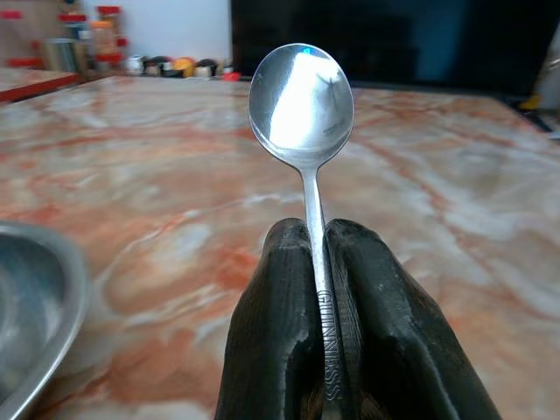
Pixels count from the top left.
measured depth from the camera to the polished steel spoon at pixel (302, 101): 132mm
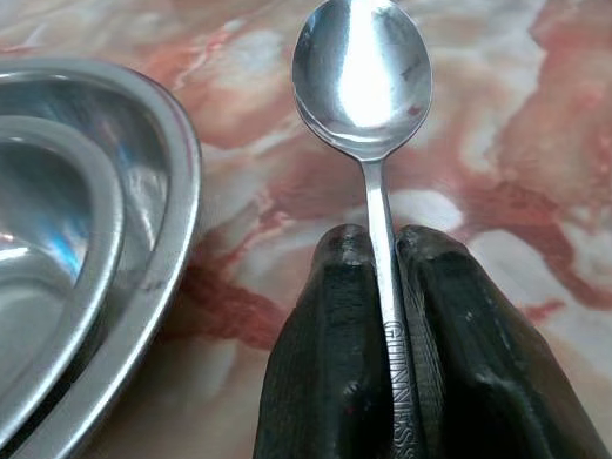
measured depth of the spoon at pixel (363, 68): 137mm
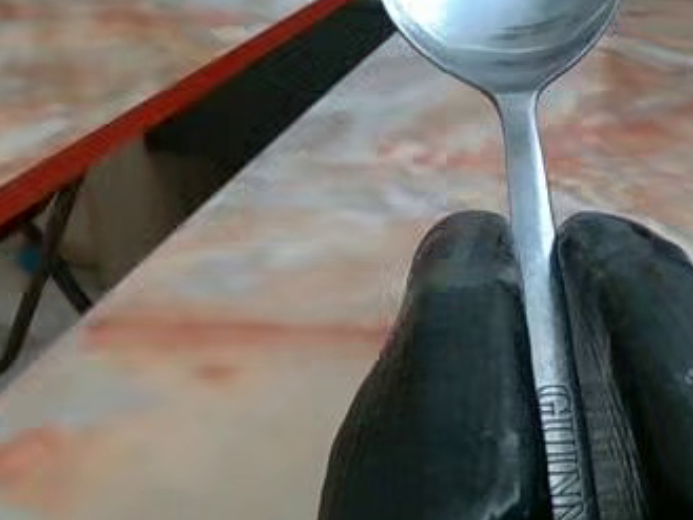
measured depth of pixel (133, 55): 631mm
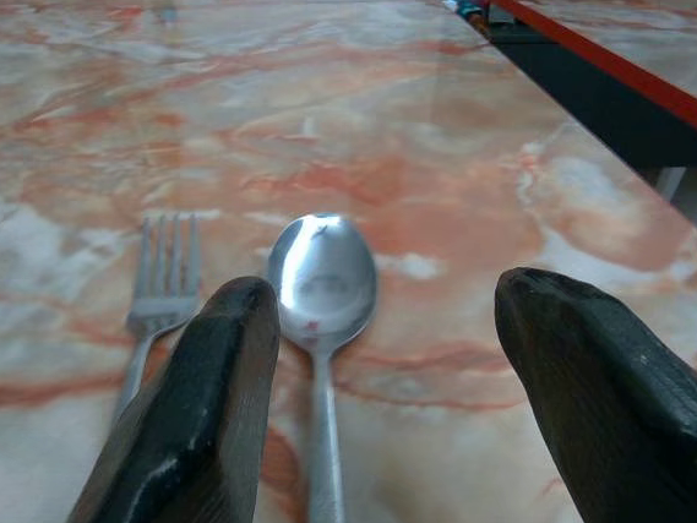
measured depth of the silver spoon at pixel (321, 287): 175mm
